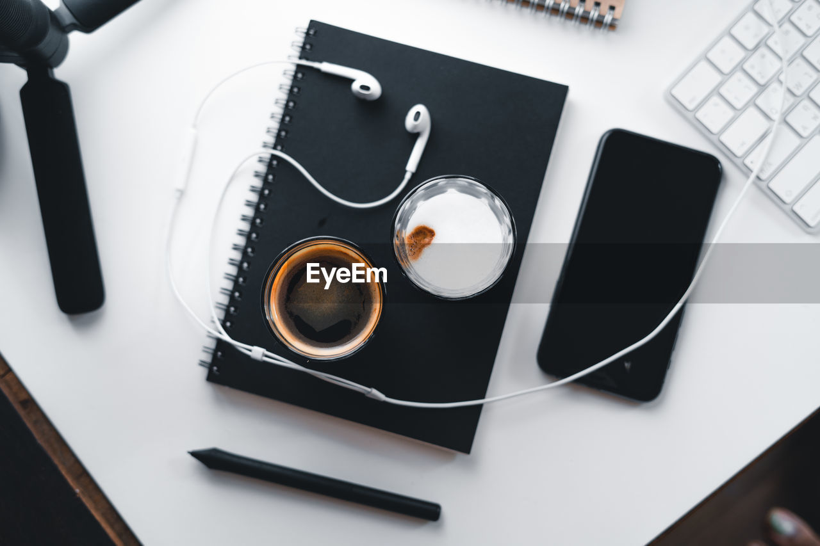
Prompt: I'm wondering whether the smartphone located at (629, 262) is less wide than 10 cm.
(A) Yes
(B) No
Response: (A)

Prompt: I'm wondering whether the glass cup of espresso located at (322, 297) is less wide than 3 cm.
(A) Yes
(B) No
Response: (B)

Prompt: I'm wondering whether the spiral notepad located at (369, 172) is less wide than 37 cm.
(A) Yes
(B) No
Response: (A)

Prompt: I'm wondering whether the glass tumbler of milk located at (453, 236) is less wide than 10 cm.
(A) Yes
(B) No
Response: (A)

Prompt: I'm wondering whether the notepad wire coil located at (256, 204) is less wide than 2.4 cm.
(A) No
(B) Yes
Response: (B)

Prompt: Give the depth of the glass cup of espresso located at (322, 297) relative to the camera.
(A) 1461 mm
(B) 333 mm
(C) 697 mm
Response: (B)

